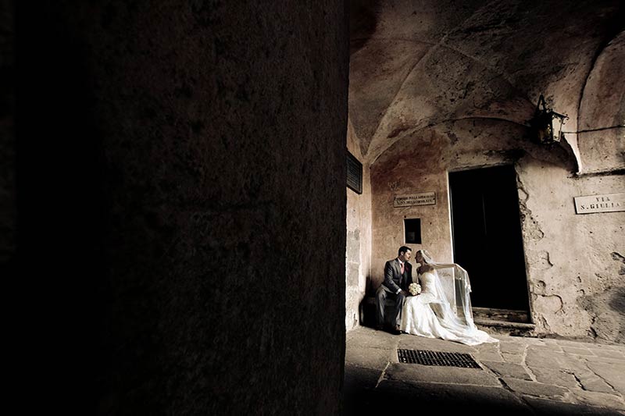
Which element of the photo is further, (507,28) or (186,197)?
(507,28)

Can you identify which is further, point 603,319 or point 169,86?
point 603,319

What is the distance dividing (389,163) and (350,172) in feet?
4.09

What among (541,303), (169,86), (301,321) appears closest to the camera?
(169,86)

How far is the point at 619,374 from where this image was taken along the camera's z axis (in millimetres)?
3066

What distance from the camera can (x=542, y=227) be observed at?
484cm

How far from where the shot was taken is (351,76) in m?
4.57

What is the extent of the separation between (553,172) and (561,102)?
1.06 metres

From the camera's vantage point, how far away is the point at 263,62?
1.91 ft

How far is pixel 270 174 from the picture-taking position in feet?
1.95

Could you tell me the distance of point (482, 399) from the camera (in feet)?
7.84

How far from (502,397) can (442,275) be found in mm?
2607

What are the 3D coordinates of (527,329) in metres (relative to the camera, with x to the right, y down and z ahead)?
(3.28, 1.86, 4.65)

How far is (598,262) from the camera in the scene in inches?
175

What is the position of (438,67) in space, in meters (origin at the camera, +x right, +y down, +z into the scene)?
(1.87, -2.09, 4.53)

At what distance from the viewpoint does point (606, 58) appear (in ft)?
13.1

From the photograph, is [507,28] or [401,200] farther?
[401,200]

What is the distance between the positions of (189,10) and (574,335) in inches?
238

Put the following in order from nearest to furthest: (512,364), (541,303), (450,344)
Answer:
(512,364) → (450,344) → (541,303)

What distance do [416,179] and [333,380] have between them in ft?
17.5

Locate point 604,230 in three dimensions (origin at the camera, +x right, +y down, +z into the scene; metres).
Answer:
(4.24, 0.33, 4.44)

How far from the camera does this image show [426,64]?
4473 millimetres

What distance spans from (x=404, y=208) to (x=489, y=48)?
2.77 metres
